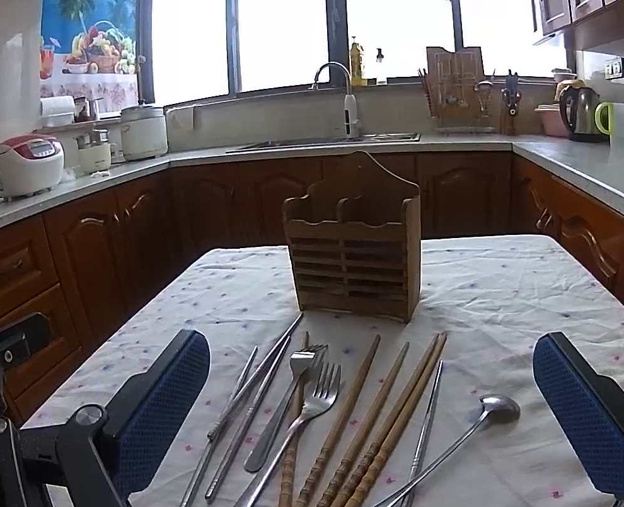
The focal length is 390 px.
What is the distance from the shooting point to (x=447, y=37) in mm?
1735

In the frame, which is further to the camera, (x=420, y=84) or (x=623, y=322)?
(x=420, y=84)

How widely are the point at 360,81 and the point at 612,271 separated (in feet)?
5.146

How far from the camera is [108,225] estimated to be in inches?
50.70

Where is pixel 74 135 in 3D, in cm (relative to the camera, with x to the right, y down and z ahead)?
(-114.8, -52.0, 153.2)

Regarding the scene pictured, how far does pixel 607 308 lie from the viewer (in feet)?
1.167

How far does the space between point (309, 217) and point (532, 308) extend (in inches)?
11.48

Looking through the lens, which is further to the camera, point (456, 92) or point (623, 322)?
point (456, 92)

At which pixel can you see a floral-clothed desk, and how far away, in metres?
(519, 293), 0.436 metres

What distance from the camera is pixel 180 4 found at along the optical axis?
2.045 m

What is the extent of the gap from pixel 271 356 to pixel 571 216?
2.249 ft

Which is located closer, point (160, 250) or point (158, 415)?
point (158, 415)

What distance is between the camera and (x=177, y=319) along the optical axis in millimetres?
486

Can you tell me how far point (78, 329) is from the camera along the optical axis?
114.2cm

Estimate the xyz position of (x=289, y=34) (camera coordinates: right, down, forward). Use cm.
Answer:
(-16.3, -123.5, 196.8)

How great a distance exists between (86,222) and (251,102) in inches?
45.97

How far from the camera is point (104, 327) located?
4.170ft

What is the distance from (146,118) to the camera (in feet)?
5.899
